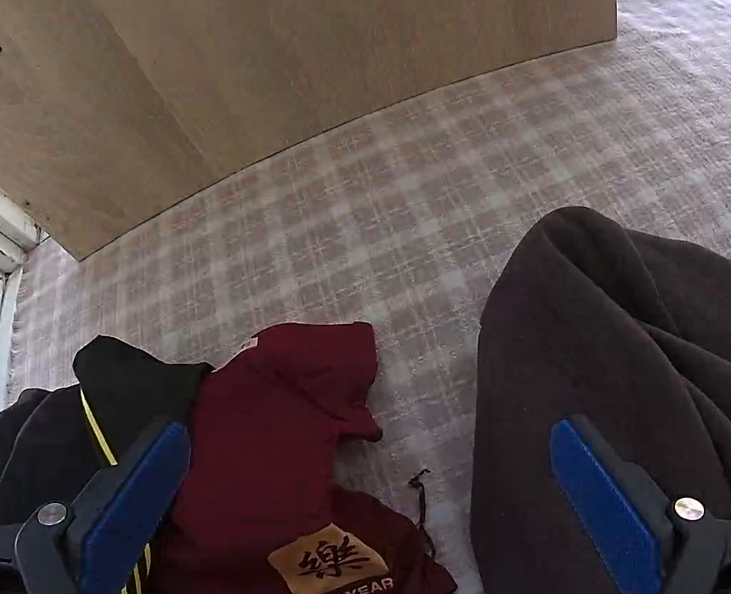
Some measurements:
Estimate the distance that separates the pink plaid bed cover @ (448, 205) and the wooden board @ (235, 6). (in meters) 0.190 m.
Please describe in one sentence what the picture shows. The picture shows a black item with a yellow stripe, a maroon cloth item and a dark brown cloth lying on a plaid surface beside a wooden panel, with two blue-padded gripper fingers at the lower edge.
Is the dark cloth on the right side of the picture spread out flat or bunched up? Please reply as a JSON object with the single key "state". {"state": "bunched up"}
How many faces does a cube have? A cube has six faces.
What is the depth value of point (497, 92)? (in meters) 0.294 m.
For this image, determine the depth of the wooden board @ (235, 6). (in meters) 0.225 m.
Can you tell how far the pink plaid bed cover @ (448, 205) is from the camera? (in meters) 0.262 m.
